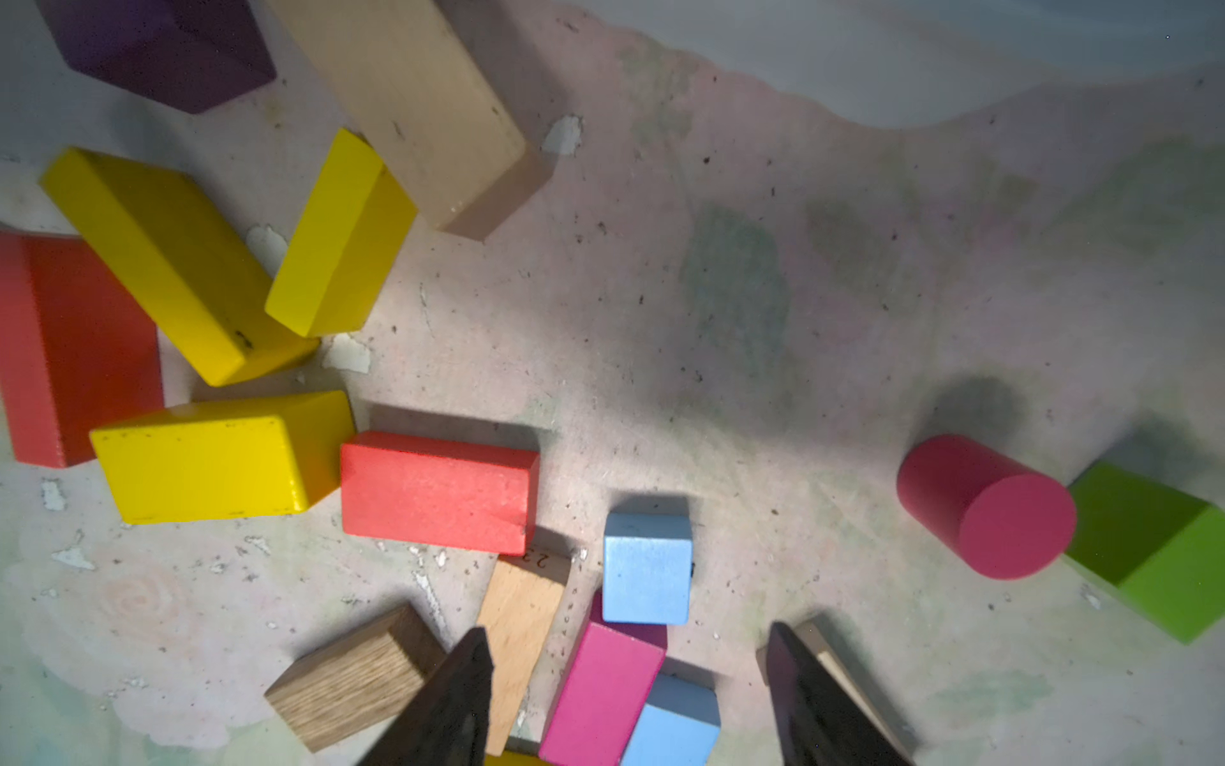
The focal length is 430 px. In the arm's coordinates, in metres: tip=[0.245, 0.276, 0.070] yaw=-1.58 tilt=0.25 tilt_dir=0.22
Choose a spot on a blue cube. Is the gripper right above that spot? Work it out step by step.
Blue cube: at (648, 544)
Spot straight below the gripper: (629, 537)
Offset right in the image ≈ 0.007 m
Offset up in the image ≈ -0.002 m
Image right, in the arm's axes = (cos(yaw), sin(yaw)) = (cos(-1.58), sin(-1.58)) = (-0.009, -1.000)
Image up, in the arm's axes = (-sin(yaw), cos(yaw)) = (1.000, -0.009)
Move = offset right × image right + offset up × image up = 0.007 × (-0.009, -1.000) + (-0.002) × (1.000, -0.009) = (-0.002, -0.007) m
Target = tip + move = (0.245, 0.276) + (-0.002, -0.007) = (0.243, 0.269) m
Distance to move = √((-0.002)² + (-0.007)²) = 0.007 m
Lined up (within 0.02 m)? 0.007 < 0.02, so yes
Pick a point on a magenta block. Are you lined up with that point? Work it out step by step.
Magenta block: at (619, 652)
Spot straight below the gripper: (629, 537)
Offset right in the image ≈ -0.003 m
Offset up in the image ≈ -0.040 m
Image right, in the arm's axes = (cos(yaw), sin(yaw)) = (cos(-1.58), sin(-1.58)) = (-0.009, -1.000)
Image up, in the arm's axes = (-sin(yaw), cos(yaw)) = (1.000, -0.009)
Move = offset right × image right + offset up × image up = -0.003 × (-0.009, -1.000) + (-0.040) × (1.000, -0.009) = (-0.040, 0.003) m
Target = tip + move = (0.245, 0.276) + (-0.040, 0.003) = (0.205, 0.279) m
Distance to move = √((-0.040)² + 0.003²) = 0.040 m
Lined up (within 0.02 m)? 0.040 ≥ 0.02, so no
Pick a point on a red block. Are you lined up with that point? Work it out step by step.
Red block: at (423, 490)
Spot straight below the gripper: (629, 537)
Offset right in the image ≈ -0.064 m
Offset up in the image ≈ 0.013 m
Image right, in the arm's axes = (cos(yaw), sin(yaw)) = (cos(-1.58), sin(-1.58)) = (-0.009, -1.000)
Image up, in the arm's axes = (-sin(yaw), cos(yaw)) = (1.000, -0.009)
Move = offset right × image right + offset up × image up = -0.064 × (-0.009, -1.000) + 0.013 × (1.000, -0.009) = (0.014, 0.064) m
Target = tip + move = (0.245, 0.276) + (0.014, 0.064) = (0.259, 0.340) m
Distance to move = √(0.014² + 0.064²) = 0.066 m
Lined up (within 0.02 m)? 0.066 ≥ 0.02, so no
